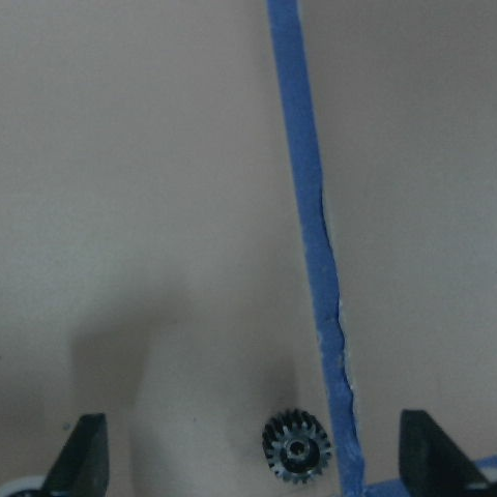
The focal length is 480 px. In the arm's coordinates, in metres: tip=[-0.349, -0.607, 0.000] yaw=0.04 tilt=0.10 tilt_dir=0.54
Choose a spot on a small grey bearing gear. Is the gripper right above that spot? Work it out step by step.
Small grey bearing gear: pixel (296, 444)
Where the gripper would land: (247, 415)
Error right in the image ≈ 0.016 m
Error up in the image ≈ -0.010 m
Image right, in the arm's axes = (cos(yaw), sin(yaw)) = (cos(0.04), sin(0.04)) = (0.999, 0.040)
Image up, in the arm's axes = (-sin(yaw), cos(yaw)) = (-0.040, 0.999)
Move = error right * image right + error up * image up = 0.016 * (0.999, 0.040) + (-0.010) * (-0.040, 0.999) = (0.016, -0.009) m
New position = tip + move = (-0.349, -0.607) + (0.016, -0.009) = (-0.333, -0.616) m
Distance to move = sqrt(0.016^2 + (-0.009)^2) = 0.018 m
Lined up (within 0.02 m)? 0.018 < 0.02, so yes
